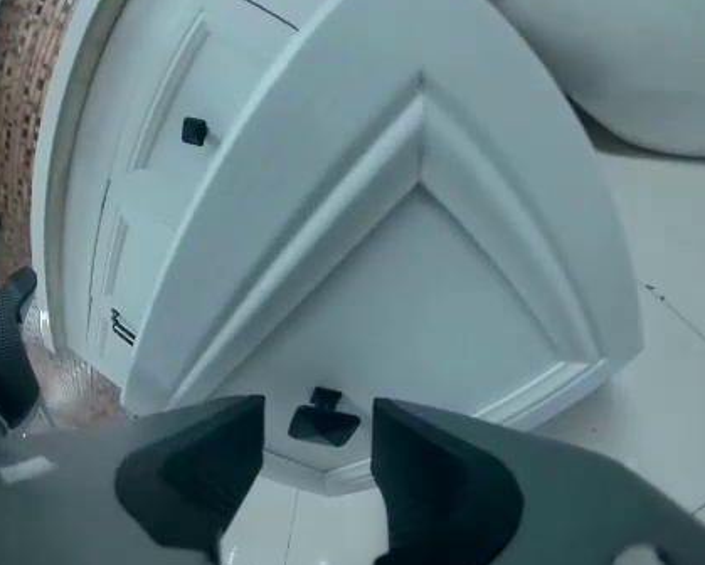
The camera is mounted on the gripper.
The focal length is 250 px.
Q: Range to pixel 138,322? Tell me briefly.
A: It's roughly 390 millimeters from the lens.
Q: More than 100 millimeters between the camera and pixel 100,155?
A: yes
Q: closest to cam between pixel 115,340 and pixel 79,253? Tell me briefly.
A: It's pixel 79,253.
